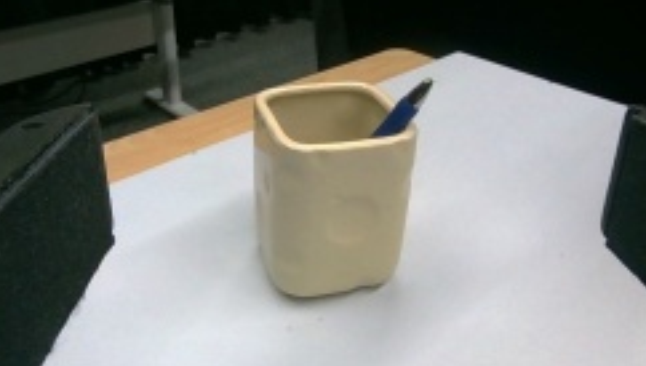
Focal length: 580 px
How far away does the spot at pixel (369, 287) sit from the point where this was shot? 0.369 m
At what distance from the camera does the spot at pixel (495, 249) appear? 0.405 m
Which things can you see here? A cream holder, a blue pen, a white surface with a wooden edge, and dark gripper jaws.
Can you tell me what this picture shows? A cream, squarish cup with a blue pen in it stands on a white surface between two dark gripper jaws.
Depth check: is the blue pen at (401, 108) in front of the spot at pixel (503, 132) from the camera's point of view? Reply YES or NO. YES
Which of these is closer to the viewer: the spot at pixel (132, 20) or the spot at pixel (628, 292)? the spot at pixel (628, 292)
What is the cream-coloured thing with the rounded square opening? It is a cup-like holder.
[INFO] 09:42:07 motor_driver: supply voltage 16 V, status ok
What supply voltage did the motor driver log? 16 V
